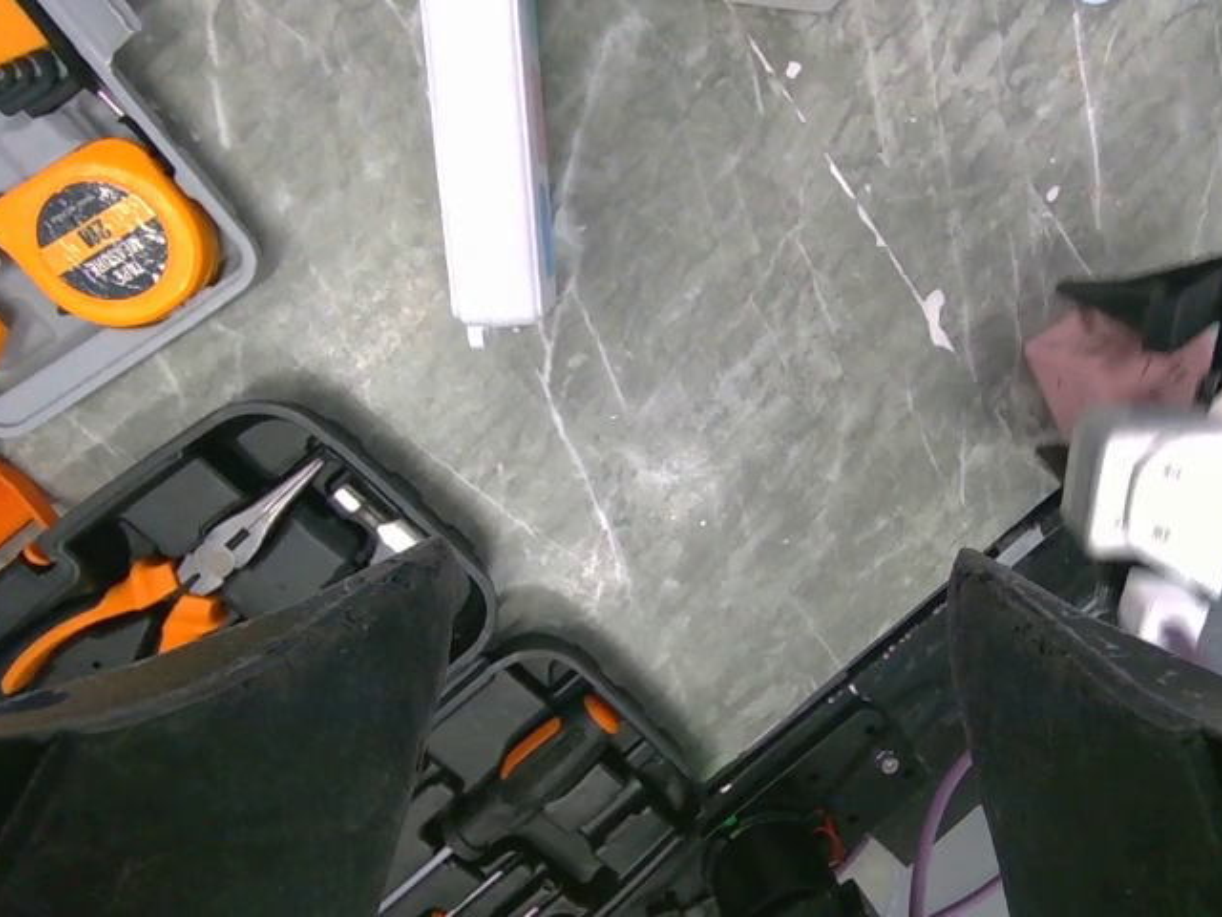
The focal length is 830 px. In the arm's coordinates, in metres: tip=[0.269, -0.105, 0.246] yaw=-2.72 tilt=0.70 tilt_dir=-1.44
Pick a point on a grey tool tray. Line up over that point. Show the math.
Grey tool tray: at (65, 354)
Going straight down, the gripper lands at: (598, 388)
Offset right in the image ~ -0.198 m
Offset up in the image ~ 0.021 m
Image right, in the arm's axes = (cos(yaw), sin(yaw)) = (cos(-2.72), sin(-2.72)) = (-0.912, -0.409)
Image up, in the arm's axes = (-sin(yaw), cos(yaw)) = (0.409, -0.912)
Move = offset right * image right + offset up * image up = -0.198 * (-0.912, -0.409) + 0.021 * (0.409, -0.912) = (0.189, 0.062) m
New position = tip + move = (0.269, -0.105) + (0.189, 0.062) = (0.458, -0.043) m
Length of the move = sqrt(0.189**2 + 0.062**2) = 0.199 m
Lined up before the move (within 0.02 m)? 0.199 >= 0.02, so no
